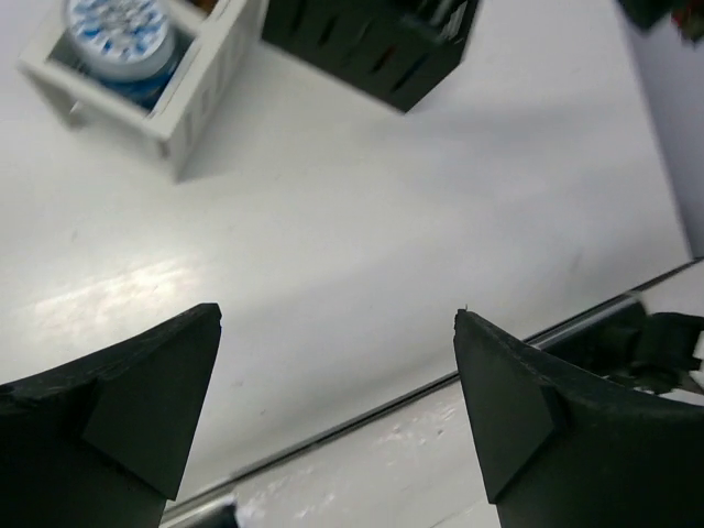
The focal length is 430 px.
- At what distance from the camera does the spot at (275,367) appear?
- About 0.456 m.
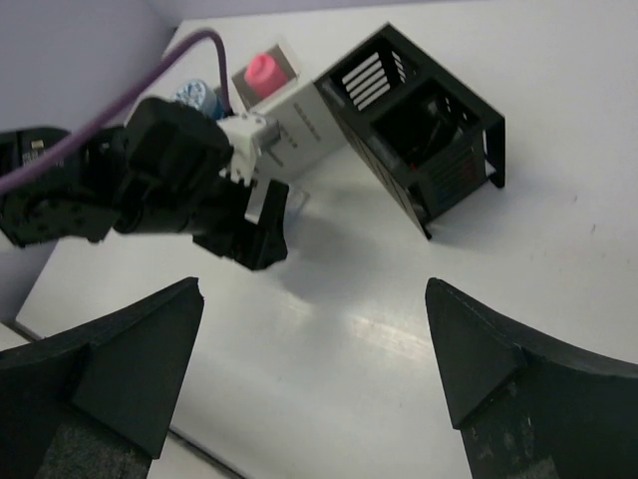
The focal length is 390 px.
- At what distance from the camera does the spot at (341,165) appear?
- About 0.545 m.
